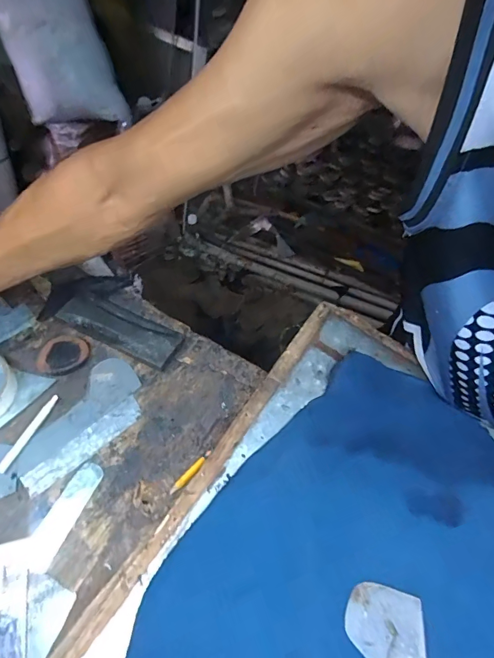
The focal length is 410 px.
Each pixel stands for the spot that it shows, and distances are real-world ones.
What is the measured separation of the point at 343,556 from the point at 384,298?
1.35 meters

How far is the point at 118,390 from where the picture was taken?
0.46 metres

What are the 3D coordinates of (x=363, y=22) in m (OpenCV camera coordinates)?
(0.054, -0.142, 0.191)

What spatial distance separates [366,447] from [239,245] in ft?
4.50

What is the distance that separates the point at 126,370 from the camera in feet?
1.56

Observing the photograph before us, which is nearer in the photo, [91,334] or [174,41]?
[91,334]

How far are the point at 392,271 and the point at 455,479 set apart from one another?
4.337ft

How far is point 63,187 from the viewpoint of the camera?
0.34 metres

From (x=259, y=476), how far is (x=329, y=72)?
330 millimetres

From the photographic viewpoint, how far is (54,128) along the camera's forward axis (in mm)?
1529

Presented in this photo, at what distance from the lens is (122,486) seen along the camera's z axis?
1.350 ft

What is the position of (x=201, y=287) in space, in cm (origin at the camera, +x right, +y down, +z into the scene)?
(-19.0, -17.3, 172.2)

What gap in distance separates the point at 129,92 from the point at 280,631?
1683 millimetres

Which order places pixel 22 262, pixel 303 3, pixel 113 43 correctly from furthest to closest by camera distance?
pixel 113 43 > pixel 22 262 > pixel 303 3

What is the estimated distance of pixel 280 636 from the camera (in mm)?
334

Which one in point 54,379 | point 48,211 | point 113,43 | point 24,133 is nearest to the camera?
point 48,211

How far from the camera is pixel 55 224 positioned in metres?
0.35

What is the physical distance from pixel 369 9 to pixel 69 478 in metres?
0.44

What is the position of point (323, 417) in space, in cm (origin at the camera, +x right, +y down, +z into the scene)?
(7.8, 9.1, 42.4)

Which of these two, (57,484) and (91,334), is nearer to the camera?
(57,484)

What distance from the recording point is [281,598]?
347 millimetres

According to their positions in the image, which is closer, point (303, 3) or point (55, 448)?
point (303, 3)

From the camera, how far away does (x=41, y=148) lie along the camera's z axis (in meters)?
1.66
